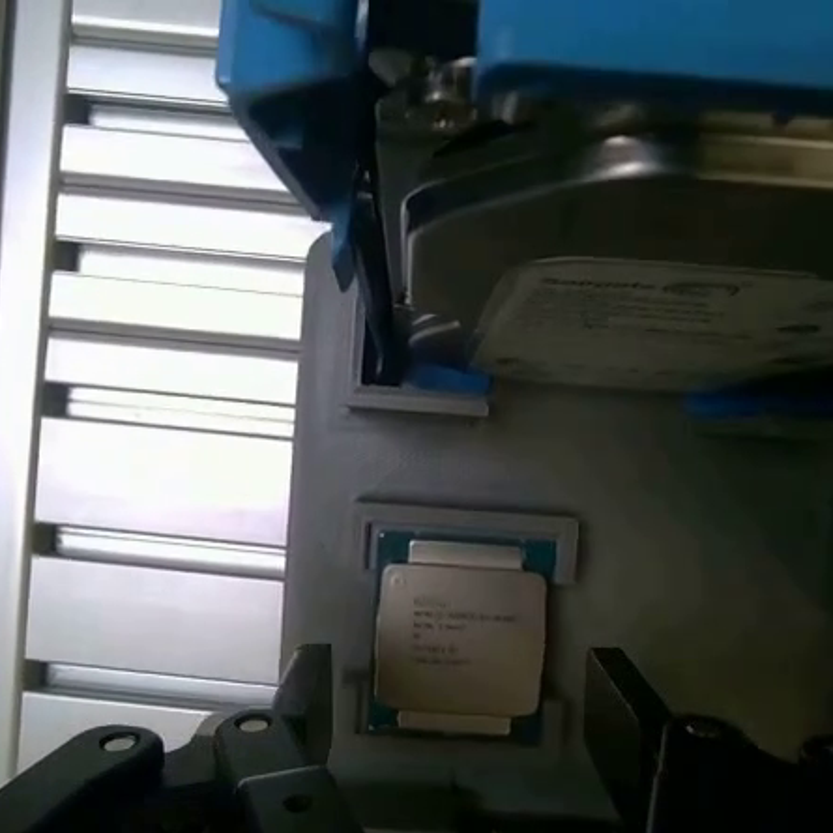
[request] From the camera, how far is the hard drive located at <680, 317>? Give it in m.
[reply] 0.099
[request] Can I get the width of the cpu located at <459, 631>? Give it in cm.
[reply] 4.3
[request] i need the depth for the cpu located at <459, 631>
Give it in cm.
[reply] 18.6
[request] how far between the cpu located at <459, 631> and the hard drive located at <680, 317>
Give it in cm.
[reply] 11.0
